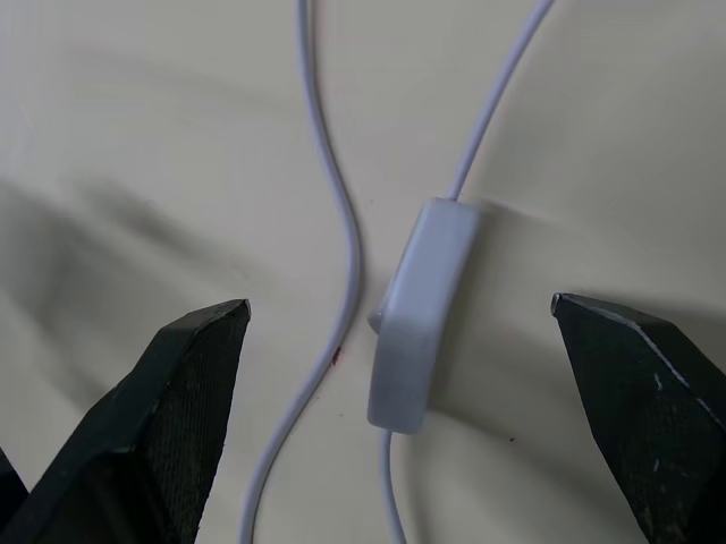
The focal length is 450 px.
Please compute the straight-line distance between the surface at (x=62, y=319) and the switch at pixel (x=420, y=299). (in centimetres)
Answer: 21.5 cm
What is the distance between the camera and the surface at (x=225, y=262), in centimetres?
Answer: Roughly 17.9 cm from the viewpoint.
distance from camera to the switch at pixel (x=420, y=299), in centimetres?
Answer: Maybe 11.2 cm.
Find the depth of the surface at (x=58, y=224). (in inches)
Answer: Close to 9.7 in.
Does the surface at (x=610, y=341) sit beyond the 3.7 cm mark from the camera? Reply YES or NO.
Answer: YES
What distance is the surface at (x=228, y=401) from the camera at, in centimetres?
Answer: Looks like 9.0 cm.
